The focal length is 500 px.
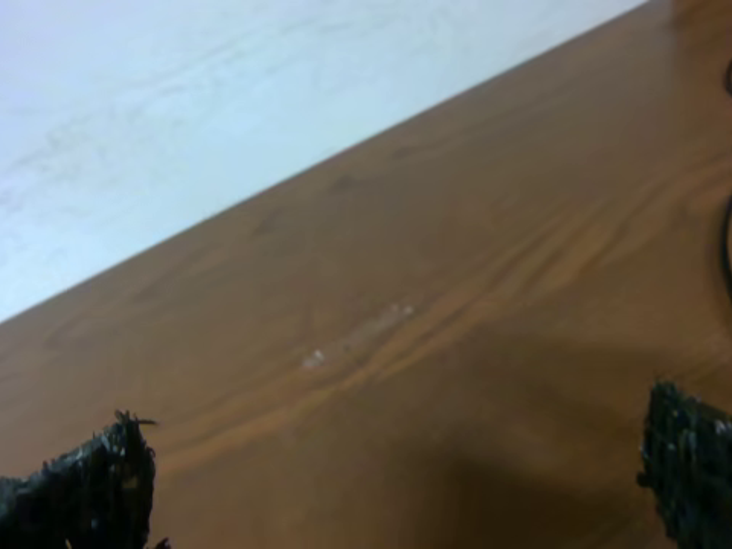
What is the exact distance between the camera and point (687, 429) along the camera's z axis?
0.256 ft

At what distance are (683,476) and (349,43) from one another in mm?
541

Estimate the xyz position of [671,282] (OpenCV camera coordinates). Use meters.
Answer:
(0.174, 0.005, 0.274)

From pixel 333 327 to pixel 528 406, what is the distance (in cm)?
15.3

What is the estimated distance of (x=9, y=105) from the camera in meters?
0.482

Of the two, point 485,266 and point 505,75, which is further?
point 505,75

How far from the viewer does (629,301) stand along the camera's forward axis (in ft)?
0.906

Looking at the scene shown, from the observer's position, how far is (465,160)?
18.32 inches

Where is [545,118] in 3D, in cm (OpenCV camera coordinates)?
(17.4, -15.2, 47.3)

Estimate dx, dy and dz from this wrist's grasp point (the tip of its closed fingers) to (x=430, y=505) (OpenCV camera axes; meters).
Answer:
(0.028, 0.074, 0.137)

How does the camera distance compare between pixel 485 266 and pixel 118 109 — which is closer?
pixel 485 266

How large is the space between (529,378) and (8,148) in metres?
0.536

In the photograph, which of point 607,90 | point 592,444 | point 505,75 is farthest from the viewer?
point 505,75

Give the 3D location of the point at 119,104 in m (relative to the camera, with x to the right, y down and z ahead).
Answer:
(-0.249, -0.172, 0.505)

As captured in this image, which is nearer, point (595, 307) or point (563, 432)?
point (563, 432)

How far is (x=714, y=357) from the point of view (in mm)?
233

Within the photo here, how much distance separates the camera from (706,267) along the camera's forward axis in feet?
0.895

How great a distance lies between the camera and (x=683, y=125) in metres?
0.380

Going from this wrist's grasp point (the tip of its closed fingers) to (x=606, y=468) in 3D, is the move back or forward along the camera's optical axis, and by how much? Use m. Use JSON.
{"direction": "forward", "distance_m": 0.119}

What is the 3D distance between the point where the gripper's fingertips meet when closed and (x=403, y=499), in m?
0.164

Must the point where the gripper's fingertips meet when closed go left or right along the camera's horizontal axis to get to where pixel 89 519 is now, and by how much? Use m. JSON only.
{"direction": "left", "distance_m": 0.048}

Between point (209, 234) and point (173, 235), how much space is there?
63 millimetres

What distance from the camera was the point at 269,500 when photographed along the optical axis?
0.881 ft

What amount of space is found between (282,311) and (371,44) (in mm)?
324

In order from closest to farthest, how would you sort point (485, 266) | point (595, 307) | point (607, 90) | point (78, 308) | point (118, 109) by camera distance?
point (595, 307), point (485, 266), point (607, 90), point (118, 109), point (78, 308)

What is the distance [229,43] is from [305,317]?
310 mm

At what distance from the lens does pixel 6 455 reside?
0.388 m
